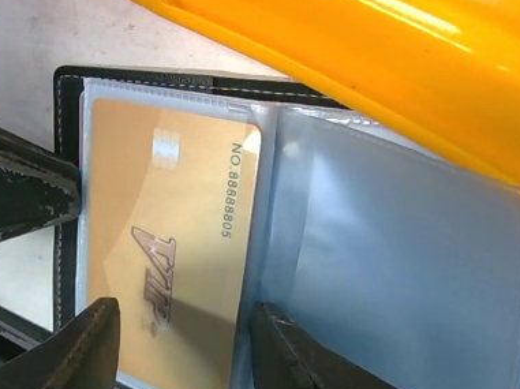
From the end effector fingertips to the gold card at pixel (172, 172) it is 1.5 inches.
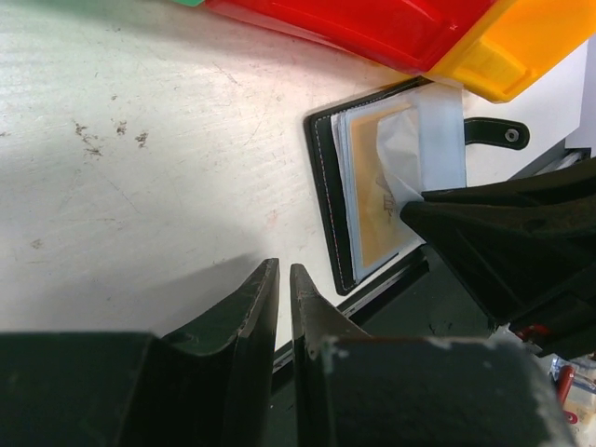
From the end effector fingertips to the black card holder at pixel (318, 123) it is 2.9 inches.
